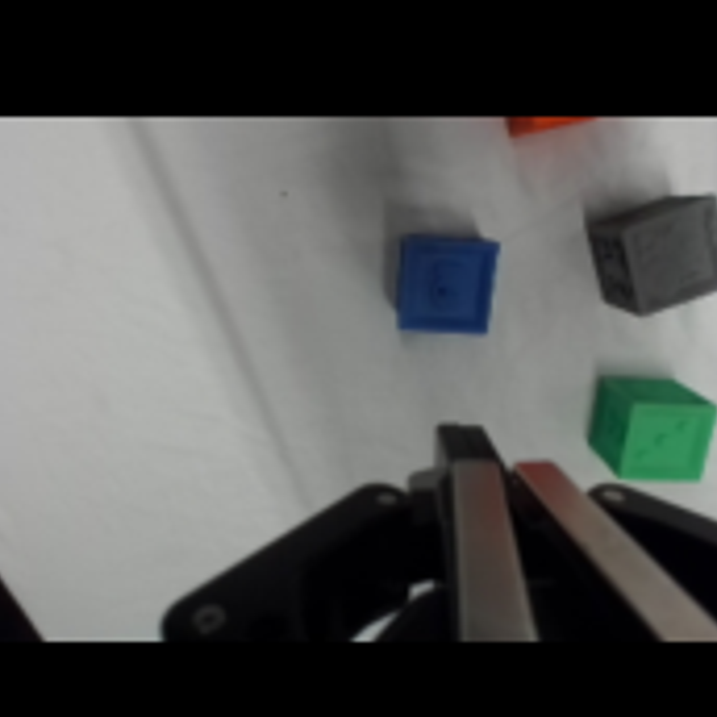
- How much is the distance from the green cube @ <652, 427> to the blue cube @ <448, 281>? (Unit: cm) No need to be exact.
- roughly 17 cm
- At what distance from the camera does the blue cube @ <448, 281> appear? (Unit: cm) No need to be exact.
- roughly 31 cm
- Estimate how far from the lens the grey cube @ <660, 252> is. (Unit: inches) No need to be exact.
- roughly 12 in
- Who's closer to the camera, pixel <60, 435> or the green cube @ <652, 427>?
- the green cube @ <652, 427>
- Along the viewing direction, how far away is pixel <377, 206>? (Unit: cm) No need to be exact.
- roughly 34 cm
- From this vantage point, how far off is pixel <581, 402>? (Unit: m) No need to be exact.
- roughly 0.37 m
